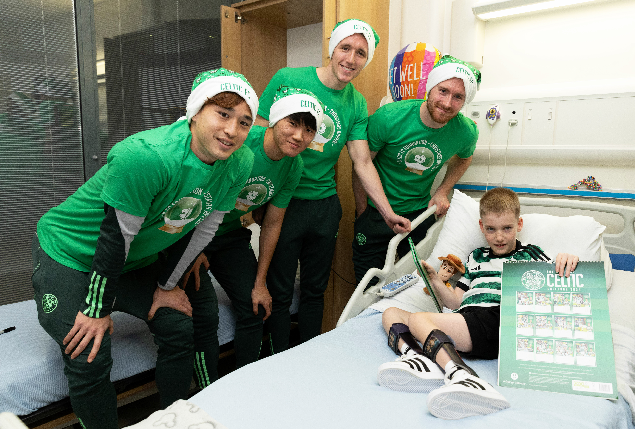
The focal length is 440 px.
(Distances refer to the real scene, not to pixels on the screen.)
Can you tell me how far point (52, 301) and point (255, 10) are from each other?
266 cm

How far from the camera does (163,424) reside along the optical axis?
1067 mm

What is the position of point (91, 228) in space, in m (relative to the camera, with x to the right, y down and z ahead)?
(-0.77, 0.05, 1.48)

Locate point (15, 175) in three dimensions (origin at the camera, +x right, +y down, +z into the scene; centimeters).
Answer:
(-183, -24, 263)

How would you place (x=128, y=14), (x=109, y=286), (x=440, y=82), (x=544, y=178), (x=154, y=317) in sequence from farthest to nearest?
(x=128, y=14) → (x=544, y=178) → (x=440, y=82) → (x=154, y=317) → (x=109, y=286)

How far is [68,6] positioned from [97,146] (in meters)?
0.89

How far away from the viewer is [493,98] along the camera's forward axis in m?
2.57

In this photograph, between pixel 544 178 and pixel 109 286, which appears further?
pixel 544 178

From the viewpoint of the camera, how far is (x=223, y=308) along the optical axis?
2105 mm

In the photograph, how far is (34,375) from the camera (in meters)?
1.50

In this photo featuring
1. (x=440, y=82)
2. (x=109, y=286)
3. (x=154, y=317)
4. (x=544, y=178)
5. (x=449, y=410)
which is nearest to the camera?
(x=449, y=410)

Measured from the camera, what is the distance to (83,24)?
2.82 m

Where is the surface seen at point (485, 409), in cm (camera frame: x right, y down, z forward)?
(44, 51, 114)

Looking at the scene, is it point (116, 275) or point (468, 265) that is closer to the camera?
point (116, 275)

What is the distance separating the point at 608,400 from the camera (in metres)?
1.22

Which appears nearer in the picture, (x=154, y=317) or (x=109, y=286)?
(x=109, y=286)

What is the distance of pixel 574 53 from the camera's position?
2.39 metres

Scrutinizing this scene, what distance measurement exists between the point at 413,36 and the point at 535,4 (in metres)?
0.75

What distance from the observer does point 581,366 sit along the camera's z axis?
4.24 ft

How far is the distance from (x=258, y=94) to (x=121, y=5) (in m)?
1.14

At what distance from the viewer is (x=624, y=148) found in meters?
2.18

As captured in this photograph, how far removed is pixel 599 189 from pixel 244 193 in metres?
1.83

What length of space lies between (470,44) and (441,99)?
0.79 meters
